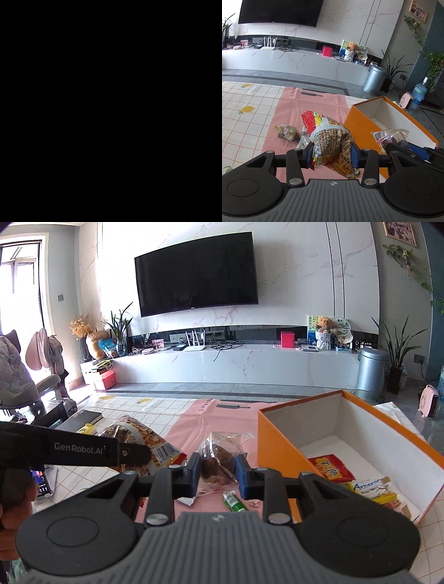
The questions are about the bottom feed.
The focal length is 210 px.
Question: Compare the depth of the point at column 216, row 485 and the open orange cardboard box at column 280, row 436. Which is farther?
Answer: the open orange cardboard box at column 280, row 436

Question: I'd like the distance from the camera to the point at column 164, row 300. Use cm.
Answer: 178.7 centimetres

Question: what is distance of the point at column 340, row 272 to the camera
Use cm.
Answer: 130.4 centimetres

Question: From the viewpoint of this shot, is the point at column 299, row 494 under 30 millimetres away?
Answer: no

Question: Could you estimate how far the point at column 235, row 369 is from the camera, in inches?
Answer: 70.5 inches

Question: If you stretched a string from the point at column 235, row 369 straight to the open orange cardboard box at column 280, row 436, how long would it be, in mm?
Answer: 1560 millimetres

